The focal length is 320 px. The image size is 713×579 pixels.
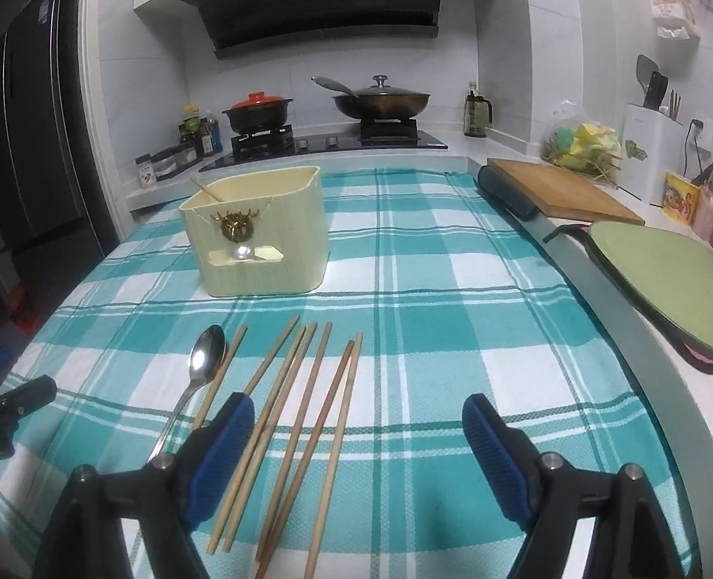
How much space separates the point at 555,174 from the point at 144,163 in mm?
1133

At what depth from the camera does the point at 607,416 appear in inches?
7.54

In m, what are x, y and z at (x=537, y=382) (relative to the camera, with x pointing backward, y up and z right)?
(-0.237, -0.080, 0.160)

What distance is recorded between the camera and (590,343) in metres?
0.263

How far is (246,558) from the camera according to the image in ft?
0.446

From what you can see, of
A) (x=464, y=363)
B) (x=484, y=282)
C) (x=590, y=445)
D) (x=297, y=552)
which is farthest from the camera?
(x=484, y=282)

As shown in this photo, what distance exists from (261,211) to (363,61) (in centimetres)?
113.4

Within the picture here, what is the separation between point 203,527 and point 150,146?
1.190 meters

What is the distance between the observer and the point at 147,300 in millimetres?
390

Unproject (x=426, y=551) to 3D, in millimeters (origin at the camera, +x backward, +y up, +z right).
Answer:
(-139, -158, 43)

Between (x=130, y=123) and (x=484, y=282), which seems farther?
(x=130, y=123)

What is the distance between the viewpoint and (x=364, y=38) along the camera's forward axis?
98.3 cm

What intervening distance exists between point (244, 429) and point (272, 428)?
139 mm

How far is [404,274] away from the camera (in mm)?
389

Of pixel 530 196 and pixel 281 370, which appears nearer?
pixel 281 370

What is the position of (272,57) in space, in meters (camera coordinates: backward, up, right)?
(-1.023, 0.981, -0.349)

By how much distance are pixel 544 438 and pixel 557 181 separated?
496mm

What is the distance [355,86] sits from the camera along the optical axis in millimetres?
1112

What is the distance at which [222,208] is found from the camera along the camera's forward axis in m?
0.308

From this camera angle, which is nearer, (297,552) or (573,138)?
(297,552)

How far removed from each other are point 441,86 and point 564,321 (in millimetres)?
1196

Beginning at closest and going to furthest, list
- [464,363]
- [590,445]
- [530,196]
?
[590,445], [464,363], [530,196]

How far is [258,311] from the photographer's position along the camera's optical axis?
351mm
